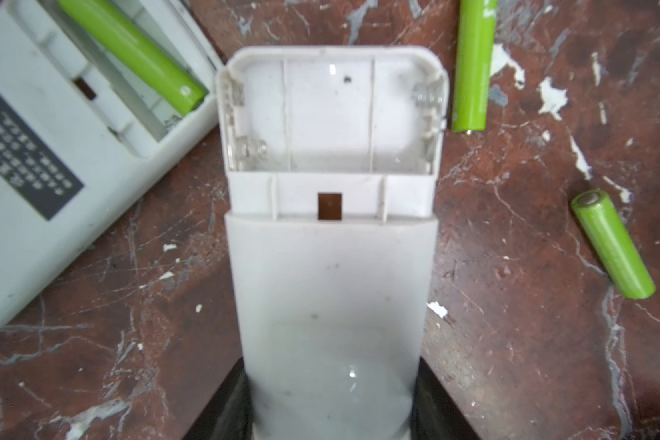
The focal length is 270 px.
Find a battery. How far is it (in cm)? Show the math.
Location: (593, 208)
Edge pixels: (585, 192), (642, 298)
Size in pixels = √((642 - 585)² + (298 - 192)²) = 120 px
Real size ≈ 4.4 cm
Distance from the camera = focal length · real size / size in pixels = 270 · 4.4 / 120 = 9.9 cm
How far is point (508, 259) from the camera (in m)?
0.107
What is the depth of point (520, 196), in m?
0.102
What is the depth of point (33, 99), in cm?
7.6
